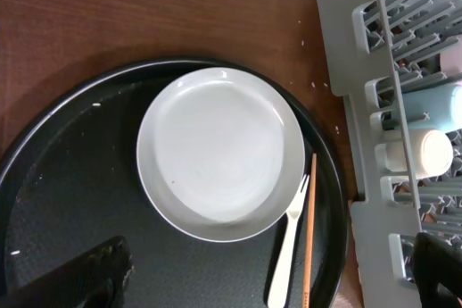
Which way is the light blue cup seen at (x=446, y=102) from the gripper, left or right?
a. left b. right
b.

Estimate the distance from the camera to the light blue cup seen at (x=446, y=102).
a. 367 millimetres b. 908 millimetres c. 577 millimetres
a.

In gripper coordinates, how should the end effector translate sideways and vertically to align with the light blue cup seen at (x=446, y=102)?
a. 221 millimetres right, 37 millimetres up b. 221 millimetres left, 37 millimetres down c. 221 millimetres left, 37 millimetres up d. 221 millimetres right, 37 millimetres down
d.

